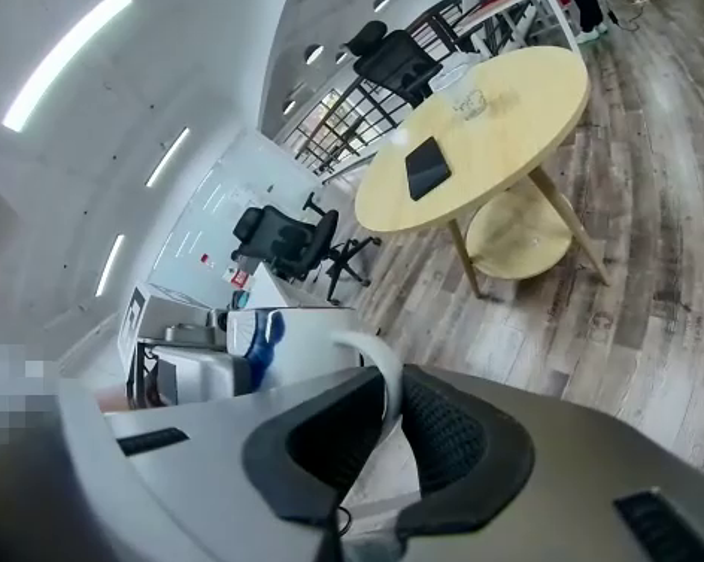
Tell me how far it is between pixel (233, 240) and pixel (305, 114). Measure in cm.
343.2 cm
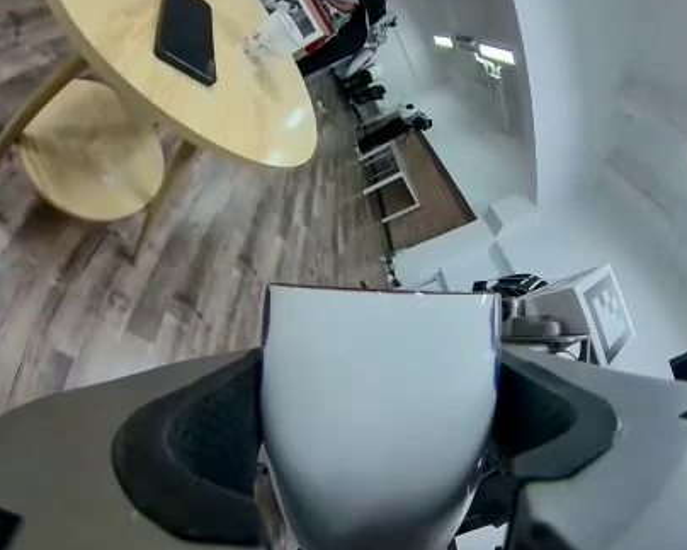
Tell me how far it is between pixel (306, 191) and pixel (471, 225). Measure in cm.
228.0 cm
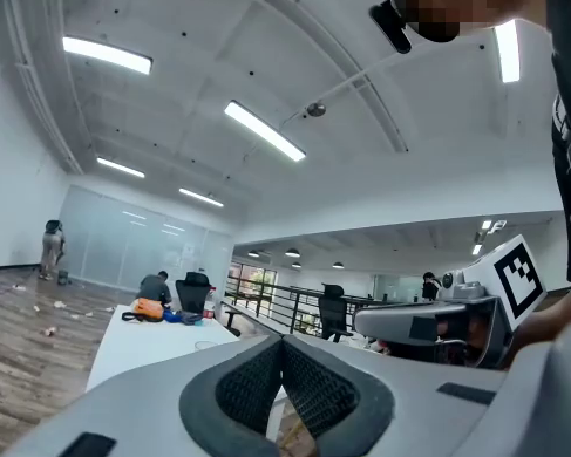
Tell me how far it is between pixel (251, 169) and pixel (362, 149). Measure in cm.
276.0 cm
